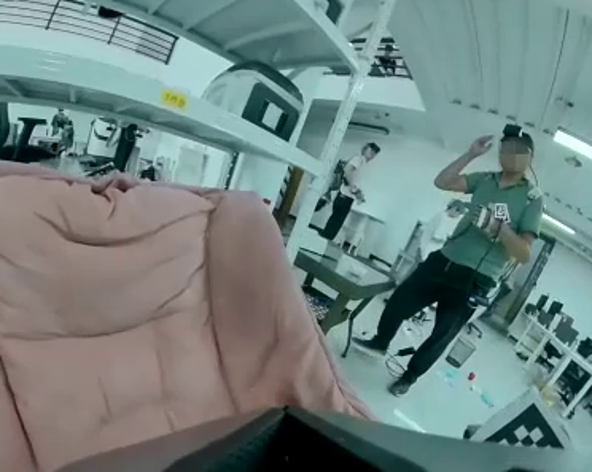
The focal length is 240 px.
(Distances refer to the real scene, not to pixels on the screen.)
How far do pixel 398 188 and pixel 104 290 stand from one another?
444.5 centimetres

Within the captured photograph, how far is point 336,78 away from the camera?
3.871 metres

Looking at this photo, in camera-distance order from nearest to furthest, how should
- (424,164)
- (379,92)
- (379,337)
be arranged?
1. (379,337)
2. (379,92)
3. (424,164)

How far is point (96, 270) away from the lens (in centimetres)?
25.6

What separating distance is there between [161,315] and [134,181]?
0.740 feet

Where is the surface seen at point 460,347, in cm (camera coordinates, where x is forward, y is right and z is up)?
(203.8, 171.2, -106.0)

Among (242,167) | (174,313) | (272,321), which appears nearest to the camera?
(174,313)

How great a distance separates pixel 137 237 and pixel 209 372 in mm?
260

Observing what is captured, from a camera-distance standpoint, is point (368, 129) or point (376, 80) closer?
point (376, 80)

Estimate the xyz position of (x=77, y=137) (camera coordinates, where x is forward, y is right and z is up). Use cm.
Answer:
(384.5, -439.1, 227.1)

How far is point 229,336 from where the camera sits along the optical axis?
400mm

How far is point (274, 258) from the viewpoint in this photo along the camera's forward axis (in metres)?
0.462

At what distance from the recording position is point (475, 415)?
1350 millimetres

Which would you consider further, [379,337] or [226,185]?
[379,337]

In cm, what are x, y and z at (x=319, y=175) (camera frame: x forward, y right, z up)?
(88.5, 8.4, 22.1)

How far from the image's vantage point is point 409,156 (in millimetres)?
4021

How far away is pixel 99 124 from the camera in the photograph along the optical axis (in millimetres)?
3729

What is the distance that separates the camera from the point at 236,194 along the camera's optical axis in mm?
501

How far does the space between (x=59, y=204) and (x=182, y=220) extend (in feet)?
0.608

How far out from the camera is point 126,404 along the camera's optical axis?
0.837 feet

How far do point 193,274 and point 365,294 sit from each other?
31.99 inches

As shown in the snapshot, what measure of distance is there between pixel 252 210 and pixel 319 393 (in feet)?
1.228

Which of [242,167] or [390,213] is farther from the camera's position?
[390,213]
